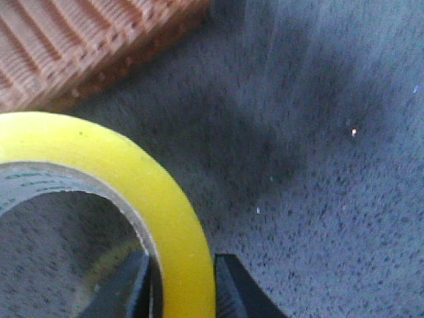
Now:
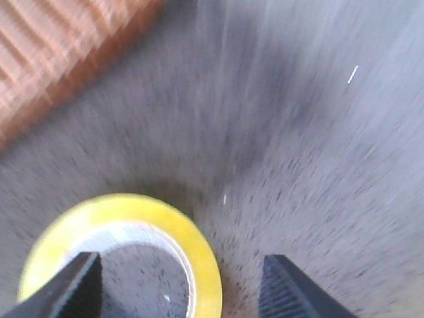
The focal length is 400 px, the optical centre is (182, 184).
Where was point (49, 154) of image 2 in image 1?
hidden
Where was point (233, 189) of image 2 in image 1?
[268, 201]
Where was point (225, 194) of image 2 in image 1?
[258, 206]
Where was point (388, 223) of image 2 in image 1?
out of view
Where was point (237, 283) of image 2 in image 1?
hidden
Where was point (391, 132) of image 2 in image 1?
out of view
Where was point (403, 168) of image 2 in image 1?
out of view
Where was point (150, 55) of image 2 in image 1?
[189, 55]
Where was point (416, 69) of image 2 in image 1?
out of view
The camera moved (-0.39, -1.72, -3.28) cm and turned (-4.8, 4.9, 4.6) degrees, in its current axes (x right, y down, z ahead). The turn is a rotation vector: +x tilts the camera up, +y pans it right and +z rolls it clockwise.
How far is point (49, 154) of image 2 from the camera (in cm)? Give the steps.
Same point in image 1: hidden, so can't triangulate
Depth ~ 30.3 cm
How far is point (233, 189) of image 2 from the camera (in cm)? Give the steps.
Same point in image 1: (268, 201)
Lens distortion: small
Corrected for the turn = (268, 201) rotated by (4.8, -4.9, -4.6) degrees = (233, 162)
Shift in y = 162 - 189 = -27 px
Pixels from centre = 162 - 184 = -22 px
Depth = (focal length * move down - pixels from centre * move ahead) / shift = (400 * (-1.72) - (-22) * (-3.28)) / (-27) = (-688 - 72.16) / (-27) = -760.16 / (-27) = 28.2 cm
